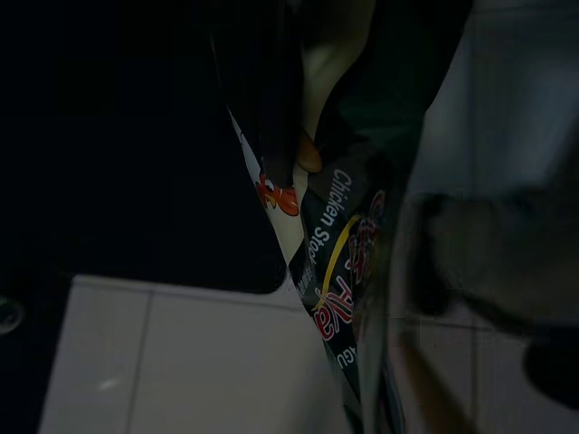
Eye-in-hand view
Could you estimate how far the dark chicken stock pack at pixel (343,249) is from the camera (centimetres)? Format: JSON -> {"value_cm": 9.2}
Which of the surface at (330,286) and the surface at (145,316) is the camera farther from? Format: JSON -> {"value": "surface at (145,316)"}
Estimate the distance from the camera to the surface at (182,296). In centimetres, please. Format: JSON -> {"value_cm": 62.2}
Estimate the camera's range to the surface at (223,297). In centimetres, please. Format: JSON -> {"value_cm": 61.9}
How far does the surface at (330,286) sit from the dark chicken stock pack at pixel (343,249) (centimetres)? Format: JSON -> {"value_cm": 1.4}
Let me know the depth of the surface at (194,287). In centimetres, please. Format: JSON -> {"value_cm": 62.1}
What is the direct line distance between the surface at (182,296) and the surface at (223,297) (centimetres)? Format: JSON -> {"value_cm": 7.0}
